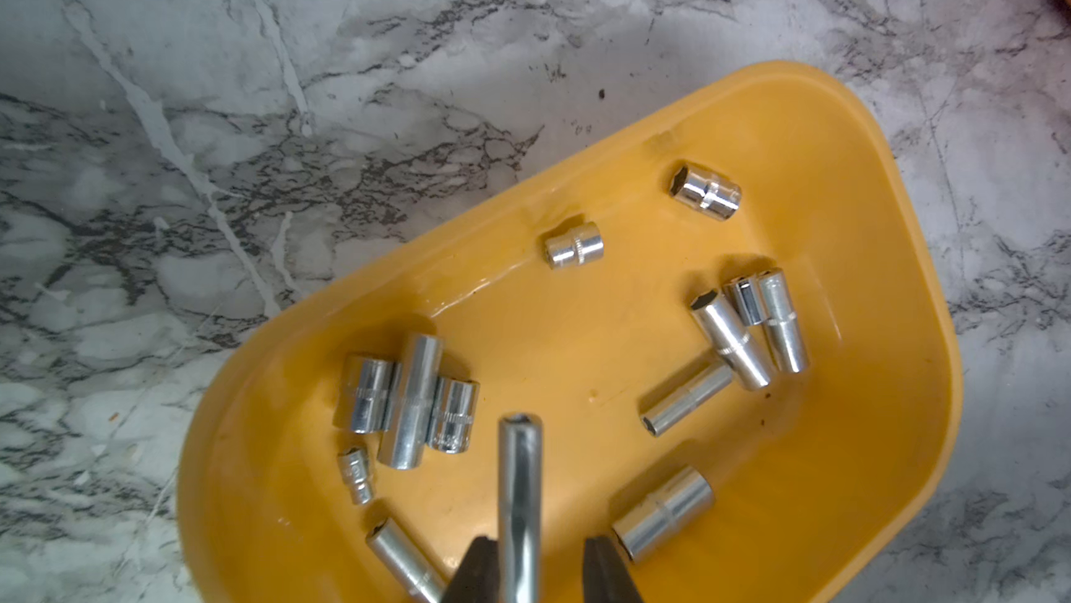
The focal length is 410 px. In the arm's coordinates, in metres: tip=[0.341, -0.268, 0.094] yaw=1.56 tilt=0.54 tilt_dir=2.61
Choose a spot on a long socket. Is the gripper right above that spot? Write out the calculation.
Long socket: at (519, 508)
Spot straight below the gripper: (519, 531)
Offset right in the image ≈ 0.000 m
Offset up in the image ≈ 0.006 m
Image right, in the arm's axes = (cos(yaw), sin(yaw)) = (cos(1.56), sin(1.56)) = (0.011, 1.000)
Image up, in the arm's axes = (-sin(yaw), cos(yaw)) = (-1.000, 0.011)
Move = offset right × image right + offset up × image up = 0.000 × (0.011, 1.000) + 0.006 × (-1.000, 0.011) = (-0.006, 0.000) m
Goal = tip + move = (0.341, -0.268) + (-0.006, 0.000) = (0.335, -0.268) m
Length of the move = √((-0.006)² + 0.000²) = 0.006 m
Lined up (within 0.02 m)? 0.006 < 0.02, so yes
